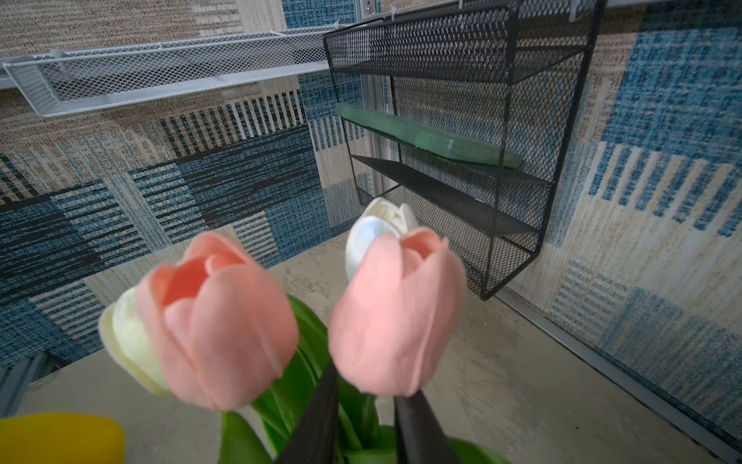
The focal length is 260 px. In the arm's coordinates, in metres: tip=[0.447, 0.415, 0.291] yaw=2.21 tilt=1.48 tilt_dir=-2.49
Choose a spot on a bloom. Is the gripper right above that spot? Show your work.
Bloom: pixel (179, 361)
Going straight down, the gripper lands at: (368, 378)
Gap right in the picture ≈ -0.045 m
Gap up in the picture ≈ -0.014 m, after correcting for the viewing angle (in raw pixels, the point is above the landing spot)
Picture right, in the arm's axes = (cos(yaw), sin(yaw)) = (cos(2.21), sin(2.21)) = (-0.597, 0.803)
Picture up, in the arm's axes = (-sin(yaw), cos(yaw)) = (-0.803, -0.597)
Move = gap right × picture right + gap up × picture up = -0.045 × (-0.597, 0.803) + (-0.014) × (-0.803, -0.597) = (0.038, -0.028) m
New position = tip + move = (0.447, 0.415) + (0.038, -0.028) = (0.485, 0.387) m
Distance to move = √(0.038² + (-0.028)²) = 0.047 m
Lined up (within 0.02 m)? 0.047 ≥ 0.02, so no
